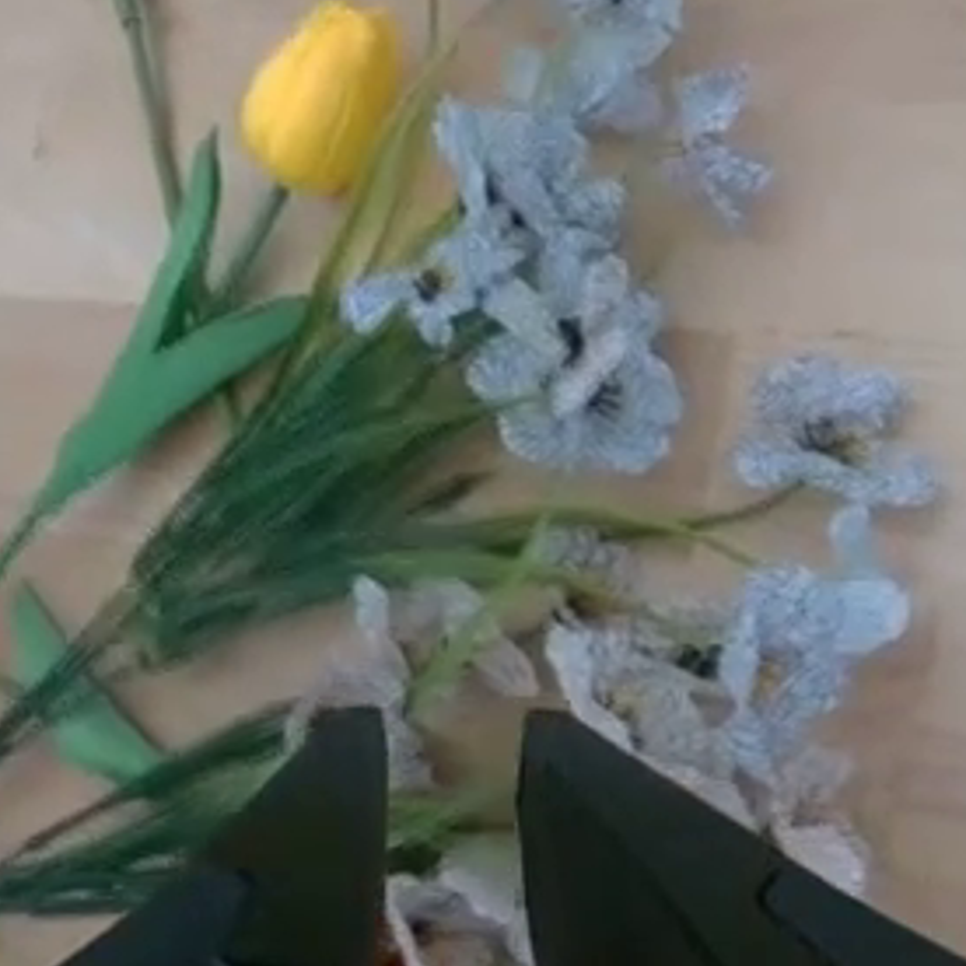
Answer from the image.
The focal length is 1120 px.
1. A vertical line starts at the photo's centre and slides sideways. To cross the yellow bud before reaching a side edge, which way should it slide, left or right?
Left.
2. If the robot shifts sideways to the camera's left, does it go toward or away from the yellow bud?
Toward.
